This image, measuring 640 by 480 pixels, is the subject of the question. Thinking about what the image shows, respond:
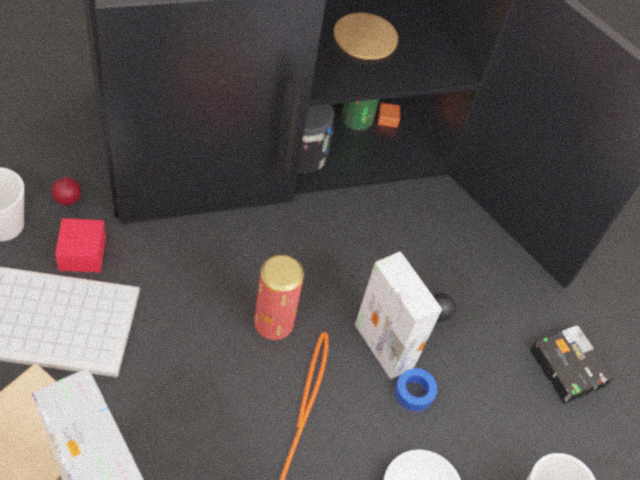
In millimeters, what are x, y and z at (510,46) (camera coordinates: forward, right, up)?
(1106, 251, 255)

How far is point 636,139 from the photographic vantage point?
1.010m

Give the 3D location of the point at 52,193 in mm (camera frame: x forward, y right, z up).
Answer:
(1197, -382, 66)

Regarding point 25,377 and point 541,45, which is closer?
point 25,377

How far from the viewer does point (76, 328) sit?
1092mm

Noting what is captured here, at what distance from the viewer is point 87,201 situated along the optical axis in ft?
4.025

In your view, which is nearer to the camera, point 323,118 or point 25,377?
point 25,377

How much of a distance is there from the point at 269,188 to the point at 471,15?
0.376m

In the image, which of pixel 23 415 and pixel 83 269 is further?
pixel 83 269

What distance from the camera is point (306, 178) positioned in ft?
4.235

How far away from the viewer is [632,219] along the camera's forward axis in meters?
1.341

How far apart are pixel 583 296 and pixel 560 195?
177 millimetres

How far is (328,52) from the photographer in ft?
3.866

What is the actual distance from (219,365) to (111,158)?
1.012 feet

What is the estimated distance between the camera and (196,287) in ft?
3.827

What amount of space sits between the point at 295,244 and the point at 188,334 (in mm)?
213

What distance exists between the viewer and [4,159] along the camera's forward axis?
4.106 feet

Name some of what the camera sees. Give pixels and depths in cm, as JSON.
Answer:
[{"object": "ball", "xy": [66, 191], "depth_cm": 118.9}]
